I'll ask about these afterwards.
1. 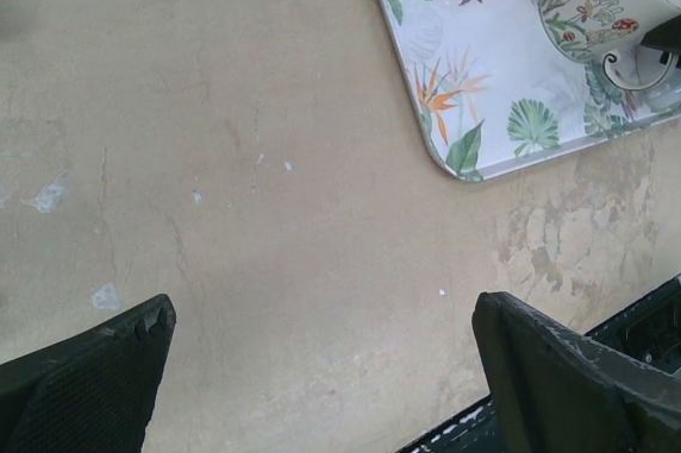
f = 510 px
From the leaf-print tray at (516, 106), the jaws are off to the left as seen in the photo.
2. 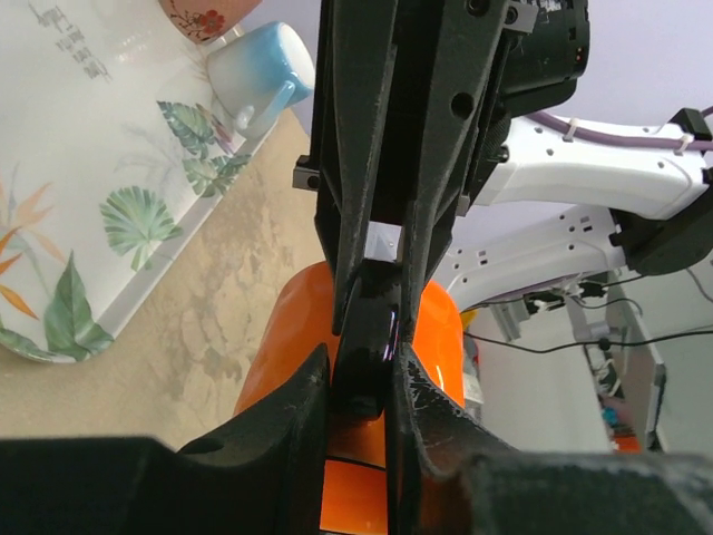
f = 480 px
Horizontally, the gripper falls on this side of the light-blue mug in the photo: right
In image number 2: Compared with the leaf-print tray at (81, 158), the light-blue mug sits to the right in the photo.
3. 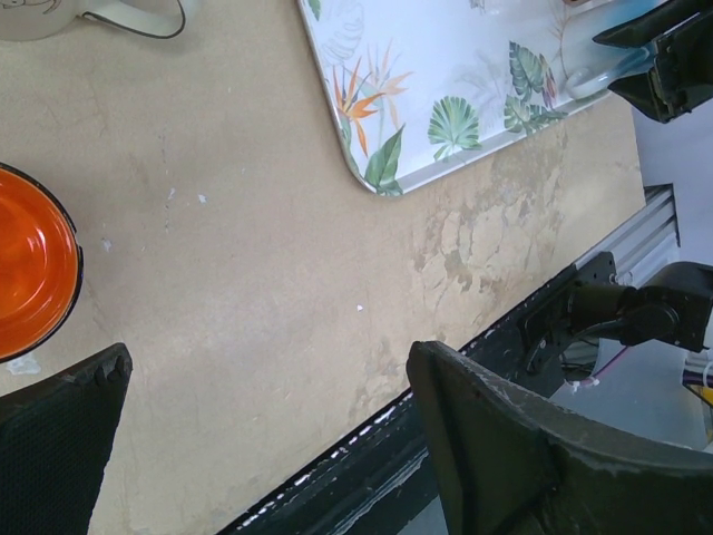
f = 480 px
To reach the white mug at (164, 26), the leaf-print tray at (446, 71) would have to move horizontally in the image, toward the left.
